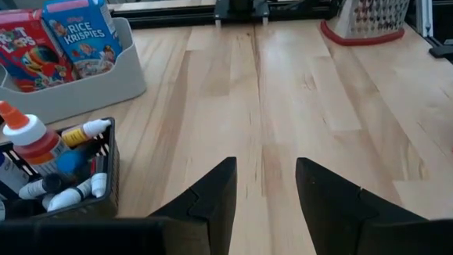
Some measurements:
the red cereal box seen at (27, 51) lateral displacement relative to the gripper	Left by 31.4 cm
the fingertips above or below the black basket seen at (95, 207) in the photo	Above
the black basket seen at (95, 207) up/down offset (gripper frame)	Down by 9.2 cm
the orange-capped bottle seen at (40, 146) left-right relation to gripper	Left
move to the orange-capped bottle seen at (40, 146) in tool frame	Left by 20.0 cm; down by 4.1 cm; forward by 11.5 cm
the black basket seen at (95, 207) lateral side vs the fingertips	Left
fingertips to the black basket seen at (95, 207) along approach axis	9.3 cm
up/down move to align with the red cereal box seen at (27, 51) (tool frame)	Up by 3.5 cm
